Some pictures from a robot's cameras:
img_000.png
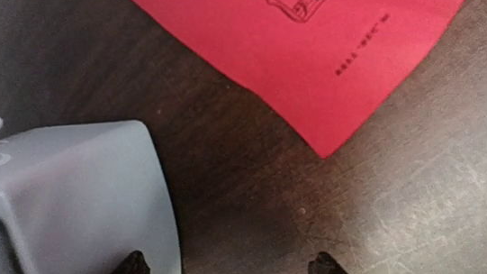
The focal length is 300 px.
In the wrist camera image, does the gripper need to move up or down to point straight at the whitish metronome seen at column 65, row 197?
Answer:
up
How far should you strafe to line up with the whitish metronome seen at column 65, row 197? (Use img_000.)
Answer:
4.9 cm to the left
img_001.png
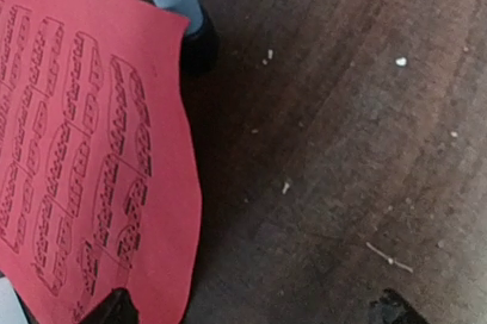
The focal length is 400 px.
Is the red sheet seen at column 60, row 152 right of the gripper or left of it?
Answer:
left
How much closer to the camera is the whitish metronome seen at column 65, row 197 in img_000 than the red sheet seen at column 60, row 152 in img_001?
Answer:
12.5 cm
